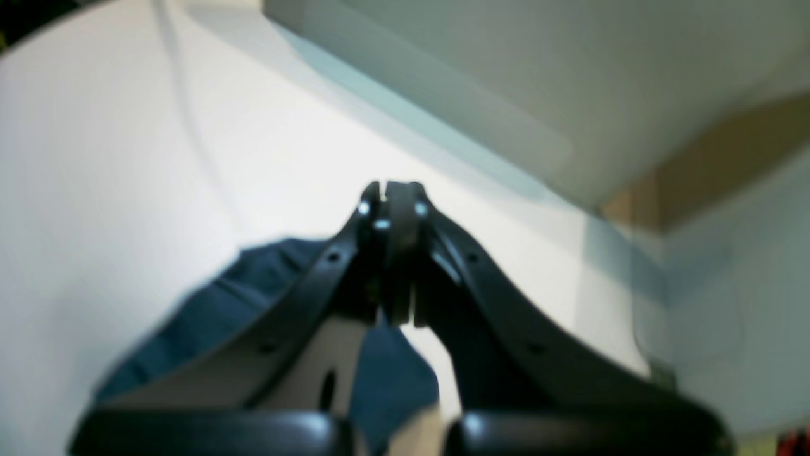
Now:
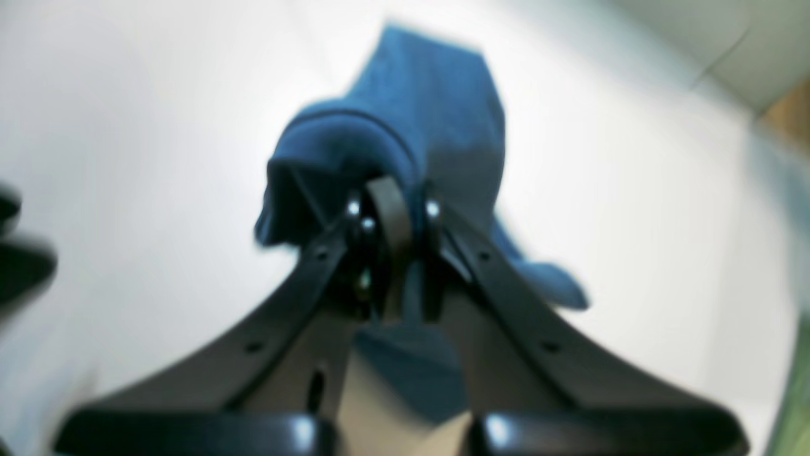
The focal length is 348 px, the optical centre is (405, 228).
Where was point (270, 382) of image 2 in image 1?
on the gripper
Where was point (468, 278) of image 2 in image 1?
on the gripper
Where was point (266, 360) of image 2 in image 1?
on the gripper
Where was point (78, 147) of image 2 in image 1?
out of view
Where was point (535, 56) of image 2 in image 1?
[411, 177]
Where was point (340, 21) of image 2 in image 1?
[236, 155]
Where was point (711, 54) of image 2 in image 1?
[550, 169]
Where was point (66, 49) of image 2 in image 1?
out of view
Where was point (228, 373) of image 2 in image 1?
on the gripper
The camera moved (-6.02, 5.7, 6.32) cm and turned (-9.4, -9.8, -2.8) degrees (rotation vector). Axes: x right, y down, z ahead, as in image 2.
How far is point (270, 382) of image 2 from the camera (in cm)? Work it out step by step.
Match in image 1: it moves with the camera, so can't triangulate
Estimated depth: about 5.3 cm
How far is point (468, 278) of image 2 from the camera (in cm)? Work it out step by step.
Match in image 1: it moves with the camera, so can't triangulate
Estimated depth: about 7.9 cm
